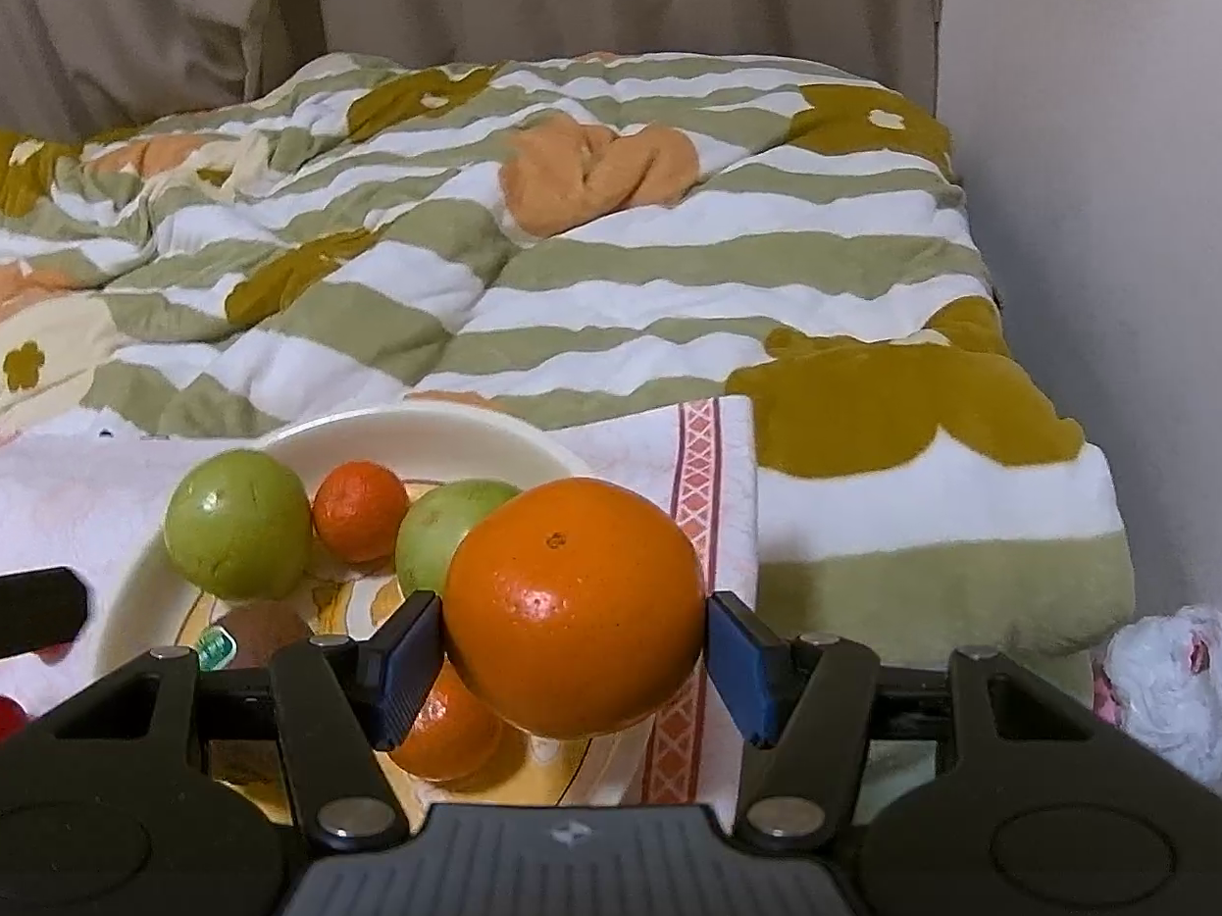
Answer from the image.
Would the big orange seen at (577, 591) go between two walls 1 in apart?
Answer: No.
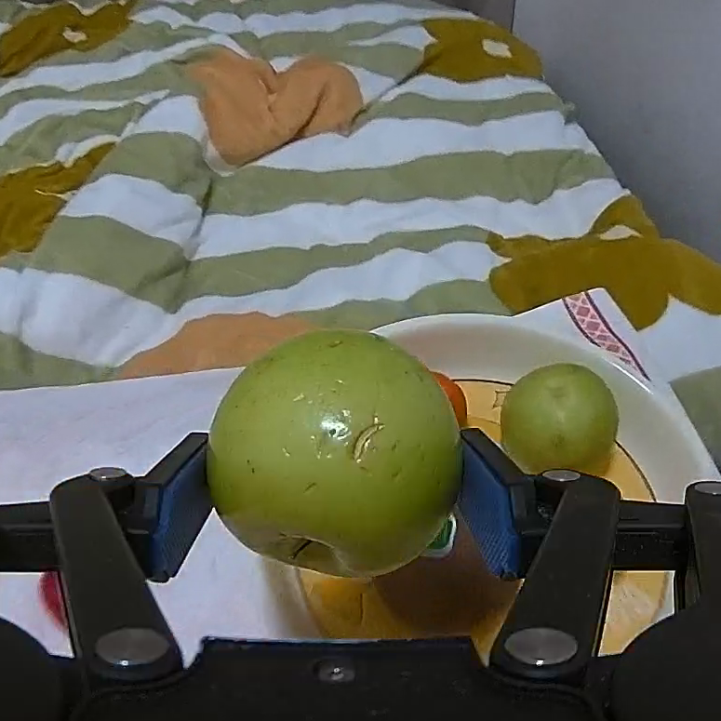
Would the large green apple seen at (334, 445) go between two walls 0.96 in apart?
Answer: No.
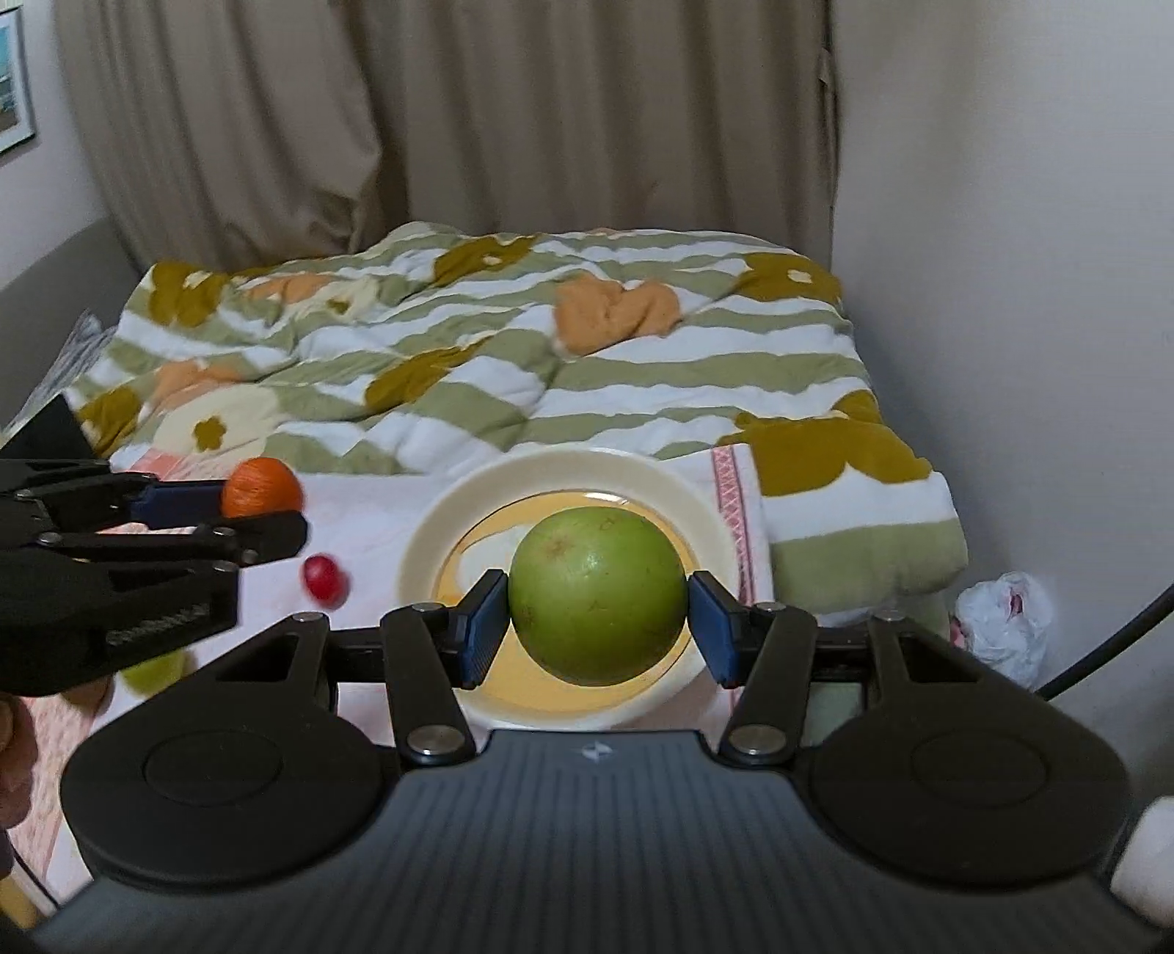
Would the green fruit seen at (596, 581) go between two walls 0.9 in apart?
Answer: No.
